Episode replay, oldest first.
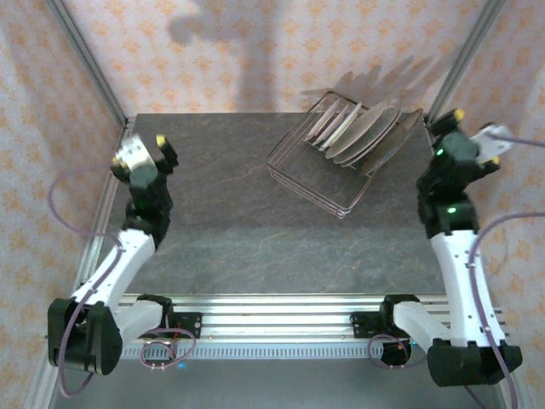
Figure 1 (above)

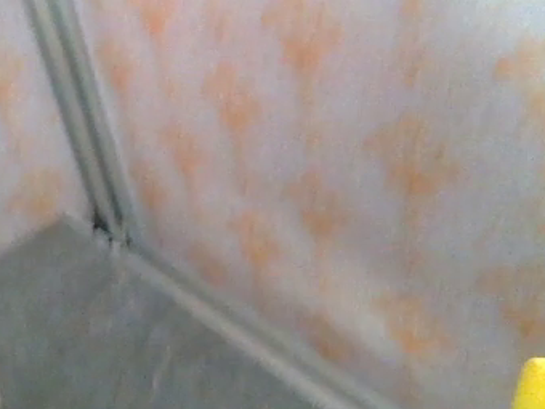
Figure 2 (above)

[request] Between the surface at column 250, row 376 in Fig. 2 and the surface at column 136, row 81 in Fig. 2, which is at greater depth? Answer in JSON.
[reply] {"result": "surface at column 136, row 81 in Fig. 2"}
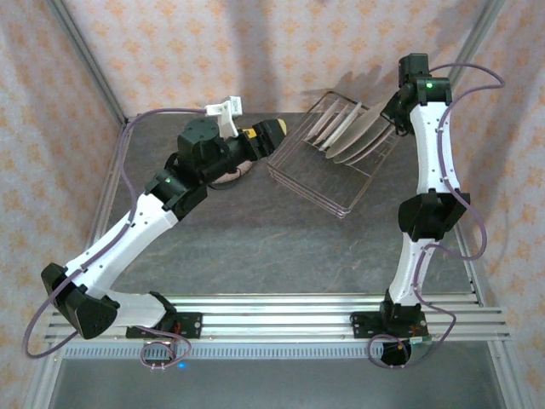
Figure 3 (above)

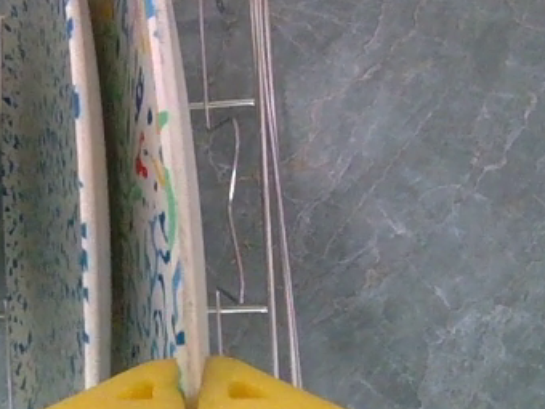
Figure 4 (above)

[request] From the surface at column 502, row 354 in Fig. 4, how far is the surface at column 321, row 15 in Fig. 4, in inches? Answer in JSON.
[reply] {"result_in": 8.1}
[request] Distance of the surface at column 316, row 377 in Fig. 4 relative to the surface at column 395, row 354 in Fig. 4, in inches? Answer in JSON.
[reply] {"result_in": 1.7}
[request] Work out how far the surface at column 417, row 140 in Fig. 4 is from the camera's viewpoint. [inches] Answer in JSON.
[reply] {"result_in": 13.8}
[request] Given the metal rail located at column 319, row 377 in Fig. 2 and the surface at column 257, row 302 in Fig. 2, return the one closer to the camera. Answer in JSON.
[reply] {"result": "metal rail located at column 319, row 377 in Fig. 2"}
